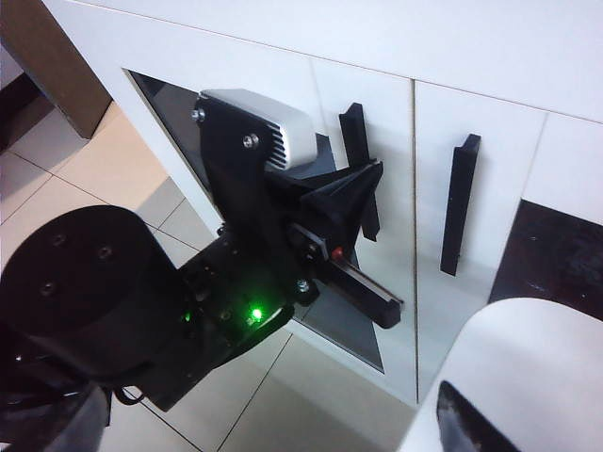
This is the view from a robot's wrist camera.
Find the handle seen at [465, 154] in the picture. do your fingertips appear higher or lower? The fingertips are lower in the picture.
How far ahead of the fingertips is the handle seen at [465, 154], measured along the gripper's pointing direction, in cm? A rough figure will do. About 16 cm, forward only.
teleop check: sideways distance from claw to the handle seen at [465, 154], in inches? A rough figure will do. Close to 4 in right.
